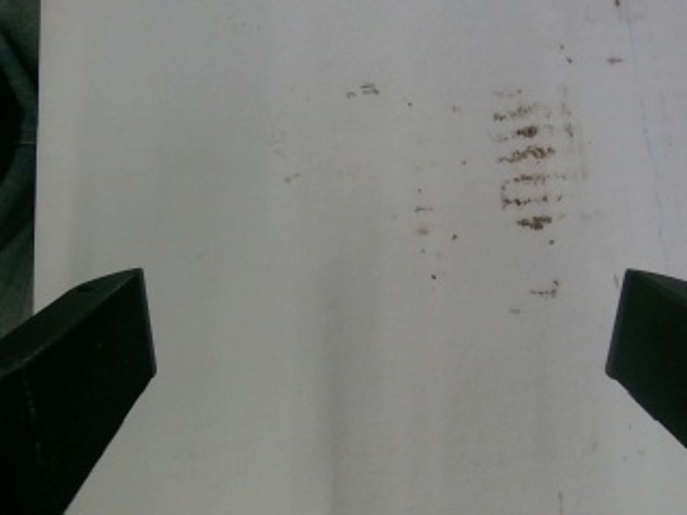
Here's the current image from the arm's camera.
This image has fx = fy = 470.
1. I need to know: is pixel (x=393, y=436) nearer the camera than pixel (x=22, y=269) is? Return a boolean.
true
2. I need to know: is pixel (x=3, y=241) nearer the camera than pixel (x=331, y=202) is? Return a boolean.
false
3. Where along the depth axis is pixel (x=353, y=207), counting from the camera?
224 mm
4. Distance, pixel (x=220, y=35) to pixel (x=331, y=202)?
102 mm
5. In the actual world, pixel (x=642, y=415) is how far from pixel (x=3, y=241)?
388 mm
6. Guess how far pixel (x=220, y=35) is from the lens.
231 mm
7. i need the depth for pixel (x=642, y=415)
218 mm
